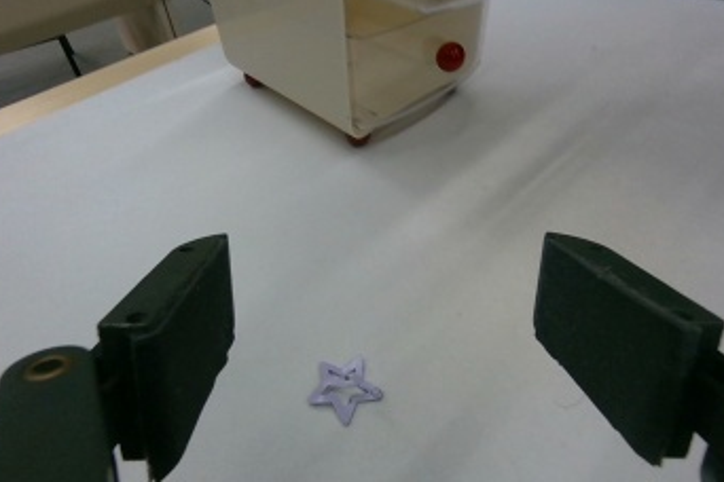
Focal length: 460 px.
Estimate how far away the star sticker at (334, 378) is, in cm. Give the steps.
Physical size: about 2.5 cm
Opposite edges: (321, 361), (356, 407)
Size in the image = sqrt((356 - 321)^2 + (407 - 361)^2) = 58 px
Distance = focal length * physical size / size in the image = 460 * 2.5 / 58 = 19.8 cm
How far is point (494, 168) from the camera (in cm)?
29.0
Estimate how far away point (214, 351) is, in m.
0.087
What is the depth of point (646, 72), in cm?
35.6
